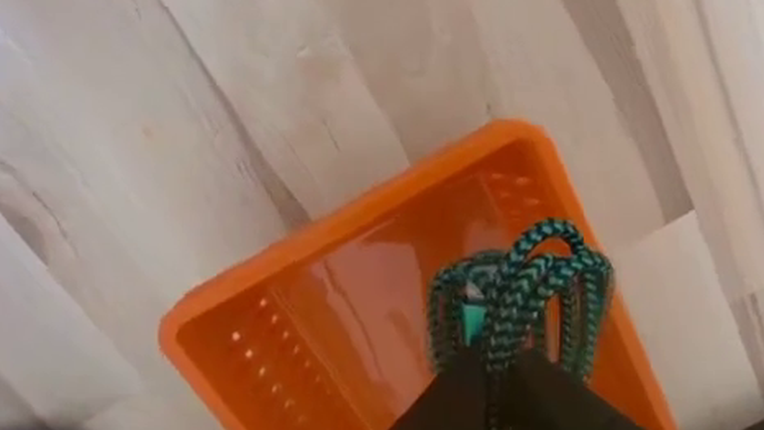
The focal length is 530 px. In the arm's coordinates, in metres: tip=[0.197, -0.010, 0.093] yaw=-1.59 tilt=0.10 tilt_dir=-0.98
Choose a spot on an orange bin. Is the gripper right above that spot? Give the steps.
Orange bin: pixel (305, 366)
Spot straight below the gripper: (453, 246)
Gap right in the picture: about -0.057 m
Gap up in the picture: about -0.039 m
Picture right, in the arm's axes = (cos(yaw), sin(yaw)) = (cos(-1.59), sin(-1.59)) = (-0.019, -1.000)
Picture up, in the arm's axes = (-sin(yaw), cos(yaw)) = (1.000, -0.019)
Move = gap right * picture right + gap up * picture up = -0.057 * (-0.019, -1.000) + (-0.039) * (1.000, -0.019) = (-0.038, 0.058) m
Target = tip + move = (0.197, -0.010) + (-0.038, 0.058) = (0.159, 0.048) m
Distance to move = sqrt((-0.038)^2 + 0.058^2) = 0.069 m
Lined up (within 0.02 m)? 0.069 >= 0.02, so no
